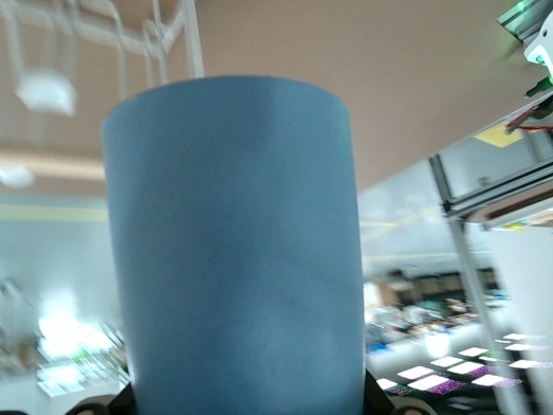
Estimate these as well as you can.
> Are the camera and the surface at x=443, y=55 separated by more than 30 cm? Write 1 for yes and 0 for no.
1
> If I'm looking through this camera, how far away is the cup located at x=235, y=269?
9.8 cm
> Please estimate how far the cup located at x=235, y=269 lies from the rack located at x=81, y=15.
32.7 cm
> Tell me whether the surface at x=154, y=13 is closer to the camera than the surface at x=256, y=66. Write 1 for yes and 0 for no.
1
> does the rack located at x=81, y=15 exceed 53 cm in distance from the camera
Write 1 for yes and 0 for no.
0
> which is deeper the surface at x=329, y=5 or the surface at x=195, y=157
the surface at x=329, y=5
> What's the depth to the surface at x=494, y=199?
124.6 cm
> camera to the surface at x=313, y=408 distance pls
10.3 cm
